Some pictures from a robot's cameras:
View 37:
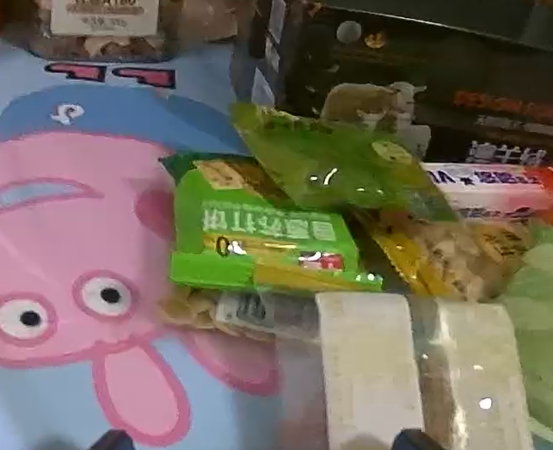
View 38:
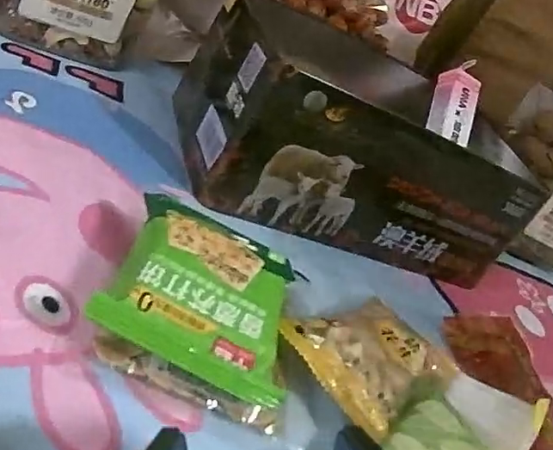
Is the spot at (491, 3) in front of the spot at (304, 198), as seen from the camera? No
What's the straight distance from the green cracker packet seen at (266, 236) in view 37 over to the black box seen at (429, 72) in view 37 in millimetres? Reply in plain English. The black box seen at (429, 72) in view 37 lies at a distance from the green cracker packet seen at (266, 236) in view 37 of about 125 mm.
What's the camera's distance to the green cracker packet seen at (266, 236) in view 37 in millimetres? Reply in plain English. The green cracker packet seen at (266, 236) in view 37 has a depth from the camera of 215 mm.
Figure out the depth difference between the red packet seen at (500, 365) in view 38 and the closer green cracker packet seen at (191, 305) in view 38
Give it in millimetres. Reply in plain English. The distance from the camera to the red packet seen at (500, 365) in view 38 exceeds that to the green cracker packet seen at (191, 305) in view 38 by 110 mm.
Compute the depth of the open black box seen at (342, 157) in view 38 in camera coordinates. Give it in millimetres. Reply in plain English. Seen from the camera, the open black box seen at (342, 157) in view 38 lies at a depth of 310 mm.
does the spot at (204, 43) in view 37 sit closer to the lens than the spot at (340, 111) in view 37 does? No
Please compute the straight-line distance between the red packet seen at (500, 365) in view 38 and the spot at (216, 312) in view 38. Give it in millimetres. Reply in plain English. In the real scene, the red packet seen at (500, 365) in view 38 and the spot at (216, 312) in view 38 are separated by 183 mm, point to point.
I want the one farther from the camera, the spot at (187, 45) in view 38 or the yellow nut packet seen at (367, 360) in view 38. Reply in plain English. Of the pair the spot at (187, 45) in view 38 and the yellow nut packet seen at (367, 360) in view 38, the one farther out is the spot at (187, 45) in view 38.
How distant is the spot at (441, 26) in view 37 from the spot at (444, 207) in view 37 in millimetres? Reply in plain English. Straight-line distance, the spot at (444, 207) in view 37 to the spot at (441, 26) in view 37: 86 mm.
